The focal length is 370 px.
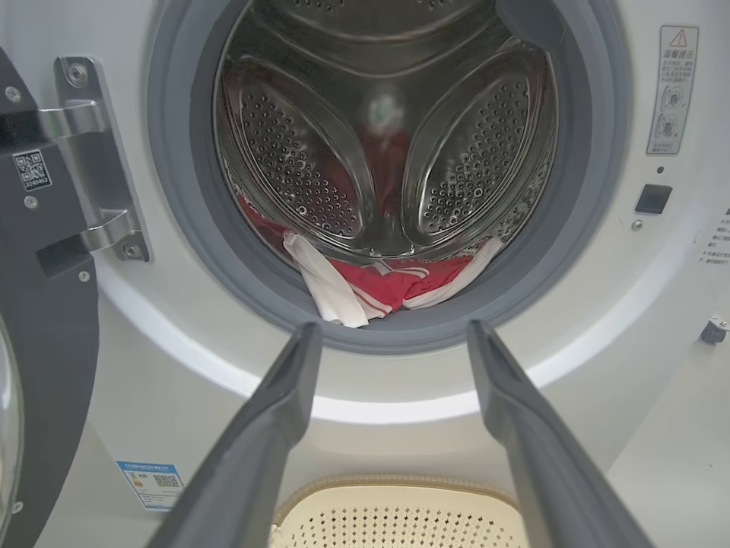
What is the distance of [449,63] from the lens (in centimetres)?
46.5

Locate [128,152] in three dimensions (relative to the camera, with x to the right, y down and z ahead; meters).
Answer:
(-0.154, -0.079, 0.247)

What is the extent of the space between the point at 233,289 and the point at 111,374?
0.447 feet

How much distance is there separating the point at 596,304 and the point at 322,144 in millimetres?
412

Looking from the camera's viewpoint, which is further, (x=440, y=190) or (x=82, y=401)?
(x=440, y=190)

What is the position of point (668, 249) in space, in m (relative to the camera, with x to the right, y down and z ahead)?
(0.226, -0.018, 0.261)

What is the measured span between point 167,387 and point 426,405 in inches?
9.11

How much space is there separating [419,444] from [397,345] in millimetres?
118

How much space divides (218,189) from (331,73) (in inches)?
10.84

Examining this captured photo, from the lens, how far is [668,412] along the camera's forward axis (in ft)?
2.14

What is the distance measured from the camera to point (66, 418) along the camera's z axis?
23.6 centimetres

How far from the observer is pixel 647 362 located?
310 mm

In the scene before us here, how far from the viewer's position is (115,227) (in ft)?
0.84

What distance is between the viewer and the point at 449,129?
1.722ft

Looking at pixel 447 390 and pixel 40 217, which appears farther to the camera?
pixel 447 390

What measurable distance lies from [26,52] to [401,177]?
44.0cm

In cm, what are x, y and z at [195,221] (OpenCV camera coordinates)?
(-12.0, -3.7, 27.1)

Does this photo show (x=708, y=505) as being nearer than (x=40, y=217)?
No

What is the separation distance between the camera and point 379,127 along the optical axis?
1.711 ft

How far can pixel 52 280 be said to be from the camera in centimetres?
21.6

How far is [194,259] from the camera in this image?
0.941 ft

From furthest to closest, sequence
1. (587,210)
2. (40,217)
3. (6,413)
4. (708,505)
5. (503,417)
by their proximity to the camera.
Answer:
(708,505) > (587,210) > (40,217) > (6,413) > (503,417)

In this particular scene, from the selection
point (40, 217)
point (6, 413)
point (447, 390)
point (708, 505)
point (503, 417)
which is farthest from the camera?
point (708, 505)
